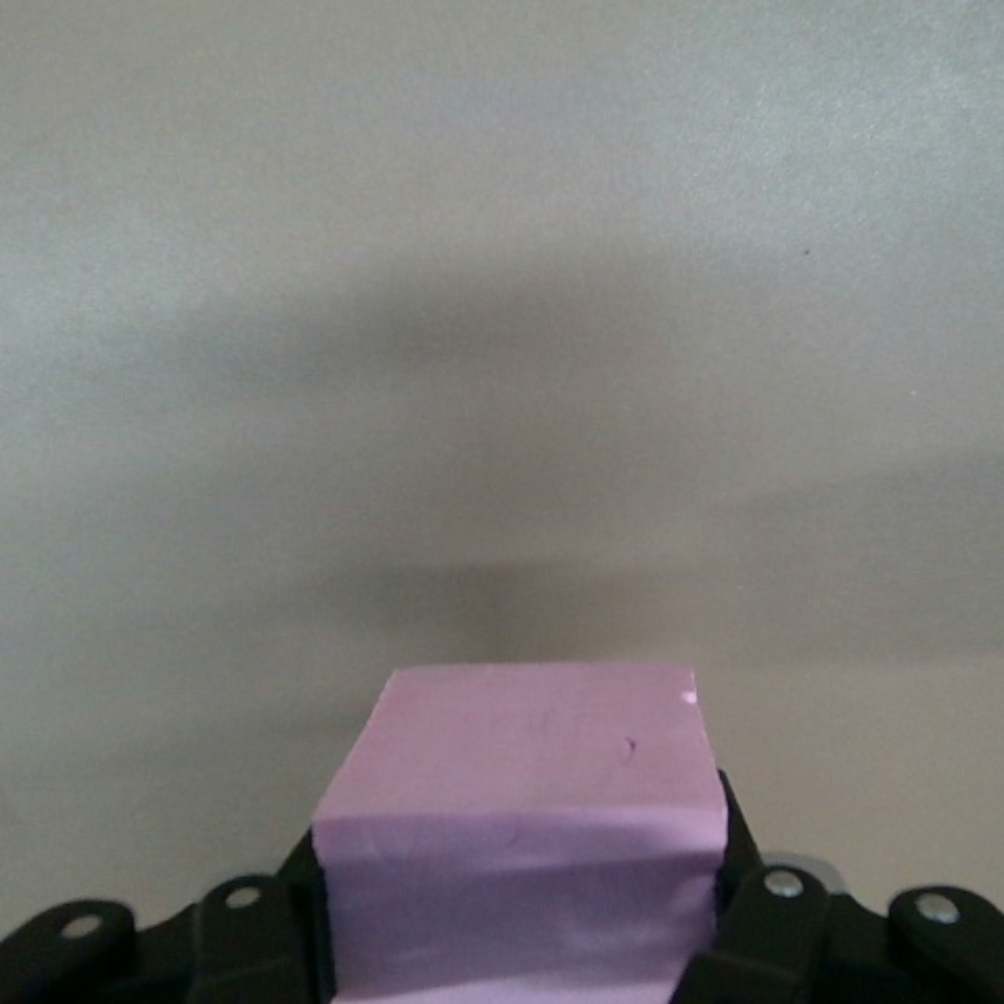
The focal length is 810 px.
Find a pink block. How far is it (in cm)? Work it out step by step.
Position in the image: (517, 827)
Opposite edges: (314, 833), (724, 833)
Apparent size = 724 - 314 = 410 px
Real size ≈ 6.2 cm
Distance = focal length · real size / apparent size = 810 · 6.2 / 410 = 12.2 cm
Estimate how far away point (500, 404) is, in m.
0.26
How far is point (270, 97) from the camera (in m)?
0.24
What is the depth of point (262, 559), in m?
0.29
